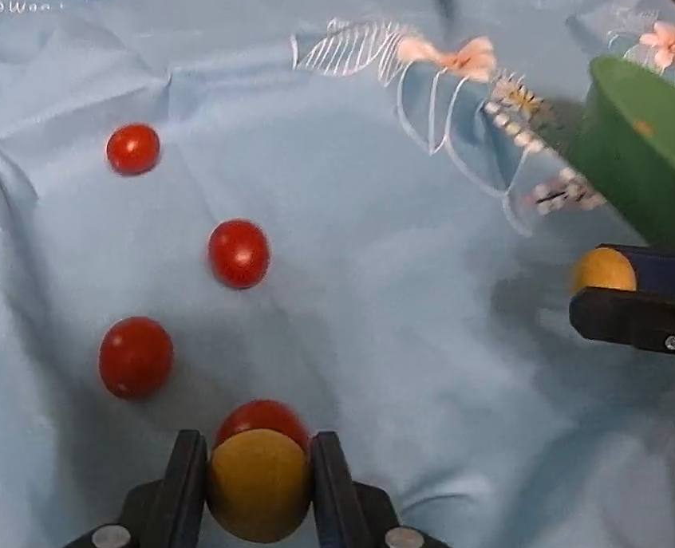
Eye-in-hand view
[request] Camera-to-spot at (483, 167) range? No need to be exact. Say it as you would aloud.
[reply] eleven inches
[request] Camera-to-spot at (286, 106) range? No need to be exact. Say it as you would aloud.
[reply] eleven inches
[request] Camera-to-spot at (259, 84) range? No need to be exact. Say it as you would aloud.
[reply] eleven inches
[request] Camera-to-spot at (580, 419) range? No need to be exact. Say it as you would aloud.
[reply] seven inches
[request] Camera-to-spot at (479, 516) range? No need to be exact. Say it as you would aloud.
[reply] six inches
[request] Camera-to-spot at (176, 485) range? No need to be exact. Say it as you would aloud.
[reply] three inches
